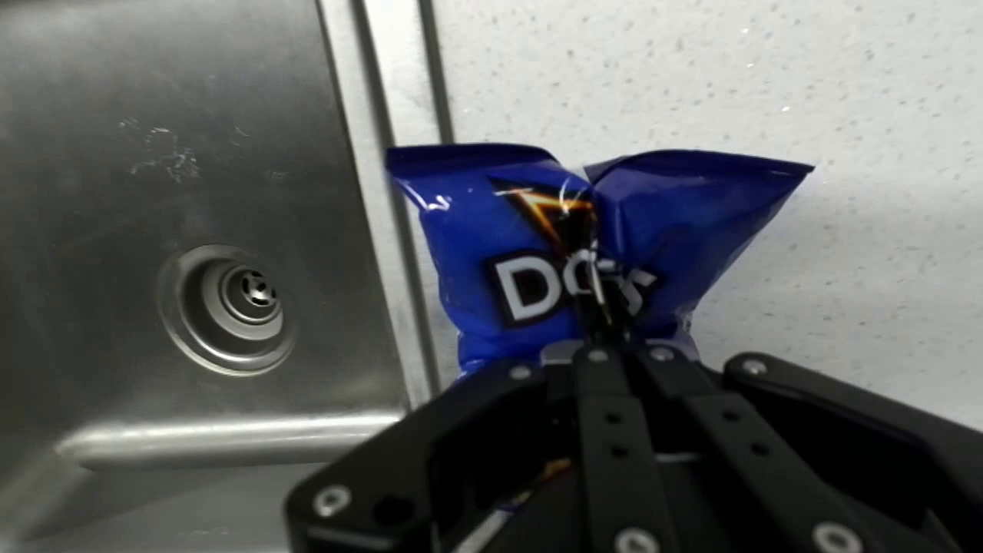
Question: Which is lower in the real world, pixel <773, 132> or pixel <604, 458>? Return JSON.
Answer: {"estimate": "pixel <773, 132>"}

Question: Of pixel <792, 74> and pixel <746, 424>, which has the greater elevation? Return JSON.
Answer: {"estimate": "pixel <746, 424>"}

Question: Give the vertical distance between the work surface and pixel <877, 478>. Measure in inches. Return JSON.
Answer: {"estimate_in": 7.2}

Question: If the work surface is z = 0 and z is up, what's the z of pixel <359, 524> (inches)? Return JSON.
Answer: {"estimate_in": 8.3}

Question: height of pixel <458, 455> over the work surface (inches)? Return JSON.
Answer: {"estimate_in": 7.3}

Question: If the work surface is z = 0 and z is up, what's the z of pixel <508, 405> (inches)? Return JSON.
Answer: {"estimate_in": 6.9}

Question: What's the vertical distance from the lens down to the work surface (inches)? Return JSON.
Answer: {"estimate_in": 10.7}

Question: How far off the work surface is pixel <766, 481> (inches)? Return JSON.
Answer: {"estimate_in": 8.1}

